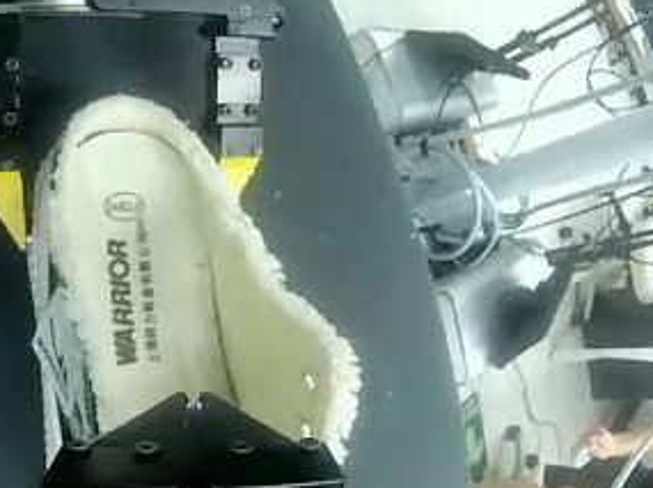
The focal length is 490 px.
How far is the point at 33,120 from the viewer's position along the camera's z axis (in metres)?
0.190

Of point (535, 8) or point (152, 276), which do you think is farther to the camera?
point (535, 8)

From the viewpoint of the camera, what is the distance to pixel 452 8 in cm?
174.0

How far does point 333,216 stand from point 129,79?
13.7cm

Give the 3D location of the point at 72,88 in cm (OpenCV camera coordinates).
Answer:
(-12.1, -7.7, 20.4)

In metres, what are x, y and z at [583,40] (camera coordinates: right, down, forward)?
(1.620, -1.134, 2.420)

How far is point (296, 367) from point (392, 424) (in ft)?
0.530

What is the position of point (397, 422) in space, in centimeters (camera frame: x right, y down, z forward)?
(4.9, 11.0, 28.9)

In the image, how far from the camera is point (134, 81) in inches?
8.79

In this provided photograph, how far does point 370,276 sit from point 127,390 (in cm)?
16.1

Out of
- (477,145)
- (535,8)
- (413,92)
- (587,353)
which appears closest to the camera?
(413,92)

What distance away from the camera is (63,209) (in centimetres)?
15.5

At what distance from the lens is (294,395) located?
15.5 centimetres

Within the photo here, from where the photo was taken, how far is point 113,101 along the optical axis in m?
0.168

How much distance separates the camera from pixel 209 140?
202 millimetres

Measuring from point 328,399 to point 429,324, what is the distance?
0.190 meters

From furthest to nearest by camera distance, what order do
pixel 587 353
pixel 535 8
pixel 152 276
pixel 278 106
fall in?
pixel 535 8 → pixel 587 353 → pixel 278 106 → pixel 152 276

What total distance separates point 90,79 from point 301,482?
21.3 centimetres

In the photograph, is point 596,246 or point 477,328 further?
point 596,246

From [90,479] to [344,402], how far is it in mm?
83

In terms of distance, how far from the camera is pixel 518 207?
1.187 metres

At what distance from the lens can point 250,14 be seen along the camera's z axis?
17.9 centimetres

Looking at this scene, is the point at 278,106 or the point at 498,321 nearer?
the point at 278,106
